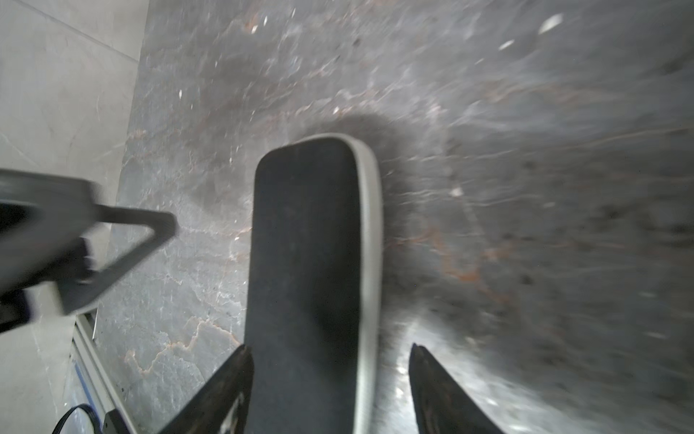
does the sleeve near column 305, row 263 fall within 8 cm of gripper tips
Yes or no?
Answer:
yes
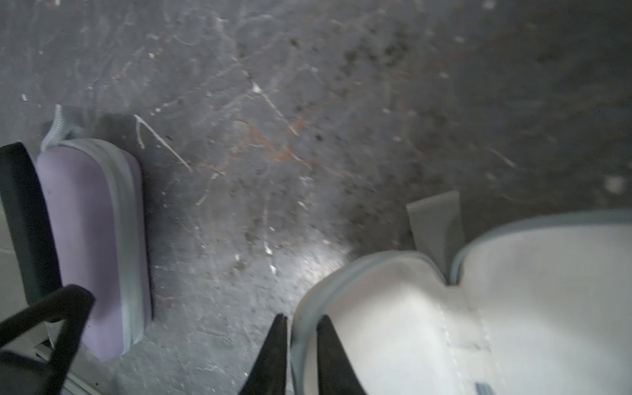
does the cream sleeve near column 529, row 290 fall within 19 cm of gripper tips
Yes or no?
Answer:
yes
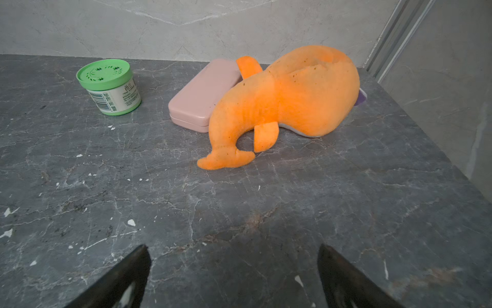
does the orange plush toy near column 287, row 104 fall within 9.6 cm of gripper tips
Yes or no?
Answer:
no
